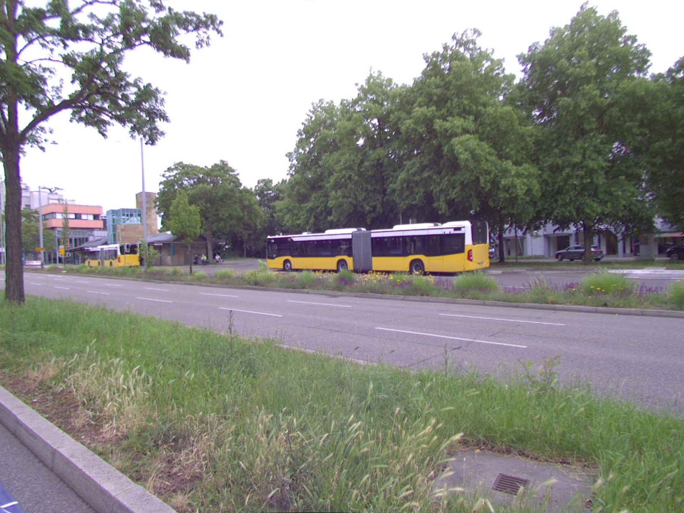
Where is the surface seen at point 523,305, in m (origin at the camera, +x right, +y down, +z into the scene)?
(5.39, 1.42, 13.15)

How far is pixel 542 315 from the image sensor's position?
11167mm

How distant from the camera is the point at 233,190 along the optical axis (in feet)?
159

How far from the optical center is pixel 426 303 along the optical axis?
49.1 feet

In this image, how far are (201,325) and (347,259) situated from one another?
20.3 metres

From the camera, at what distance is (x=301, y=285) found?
1977 centimetres

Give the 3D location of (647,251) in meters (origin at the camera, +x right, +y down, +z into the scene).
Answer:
(23.81, -0.39, 35.10)

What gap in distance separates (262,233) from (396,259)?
5182cm

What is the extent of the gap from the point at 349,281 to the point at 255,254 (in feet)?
200

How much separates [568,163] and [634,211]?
5222 mm

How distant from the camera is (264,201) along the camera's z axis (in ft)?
245

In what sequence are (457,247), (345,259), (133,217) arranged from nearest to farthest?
(457,247) → (345,259) → (133,217)

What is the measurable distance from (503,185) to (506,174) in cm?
87

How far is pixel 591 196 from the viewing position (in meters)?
27.0

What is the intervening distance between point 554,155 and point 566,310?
18.0m

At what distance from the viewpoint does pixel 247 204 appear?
180 ft

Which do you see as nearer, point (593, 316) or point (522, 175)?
point (593, 316)

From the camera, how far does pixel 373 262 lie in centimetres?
2799

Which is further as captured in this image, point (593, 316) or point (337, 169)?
point (337, 169)

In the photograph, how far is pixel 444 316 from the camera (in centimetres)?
1115

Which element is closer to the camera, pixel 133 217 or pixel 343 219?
pixel 343 219

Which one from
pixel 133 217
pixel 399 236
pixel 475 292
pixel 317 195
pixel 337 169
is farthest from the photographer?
pixel 133 217

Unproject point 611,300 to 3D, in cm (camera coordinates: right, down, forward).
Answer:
(722, 114, 1199)
